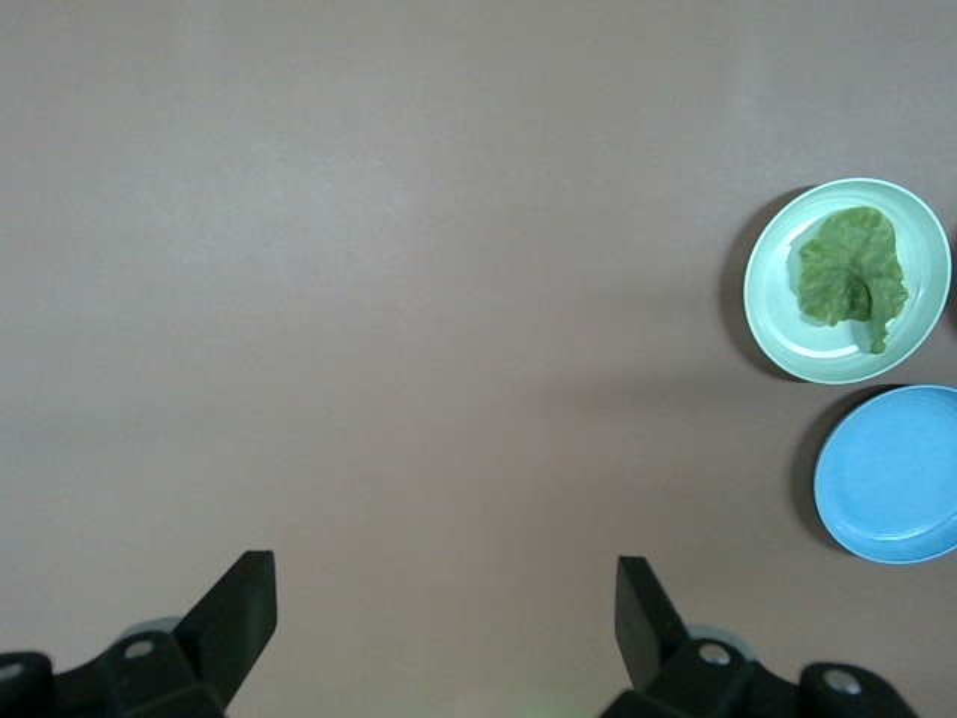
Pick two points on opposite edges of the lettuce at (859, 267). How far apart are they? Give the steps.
True span ≈ 11.1 cm
Edge pixels: (828, 324), (887, 220)
Span in pixels = sqrt((887 - 828)^2 + (324 - 220)^2) = 120 px
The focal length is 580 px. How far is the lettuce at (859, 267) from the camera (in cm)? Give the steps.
Distance = focal length * true span / span in pixels = 580 * 11.1 / 120 = 53.6 cm
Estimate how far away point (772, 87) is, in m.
0.546
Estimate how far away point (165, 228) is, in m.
0.576
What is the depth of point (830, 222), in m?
0.561
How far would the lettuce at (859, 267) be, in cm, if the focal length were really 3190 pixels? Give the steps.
Distance = focal length * true span / span in pixels = 3190 * 11.1 / 120 = 295.1 cm
